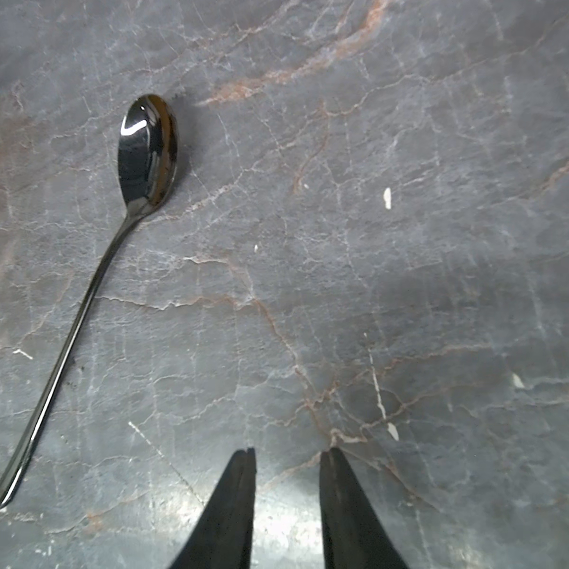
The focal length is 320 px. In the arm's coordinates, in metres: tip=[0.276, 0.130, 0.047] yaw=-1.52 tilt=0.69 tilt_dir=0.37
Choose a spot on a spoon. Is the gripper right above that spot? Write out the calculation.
Spoon: at (149, 145)
Spot straight below the gripper: (314, 431)
Gap right in the image ≈ -0.074 m
Gap up in the image ≈ 0.120 m
Image right, in the arm's axes = (cos(yaw), sin(yaw)) = (cos(-1.52), sin(-1.52)) = (0.051, -0.999)
Image up, in the arm's axes = (-sin(yaw), cos(yaw)) = (0.999, 0.051)
Move = gap right × image right + gap up × image up = -0.074 × (0.051, -0.999) + 0.120 × (0.999, 0.051) = (0.116, 0.080) m
Target = tip + move = (0.276, 0.130) + (0.116, 0.080) = (0.392, 0.210) m
Distance to move = √(0.116² + 0.080²) = 0.141 m
Lined up (within 0.02 m)? 0.141 ≥ 0.02, so no
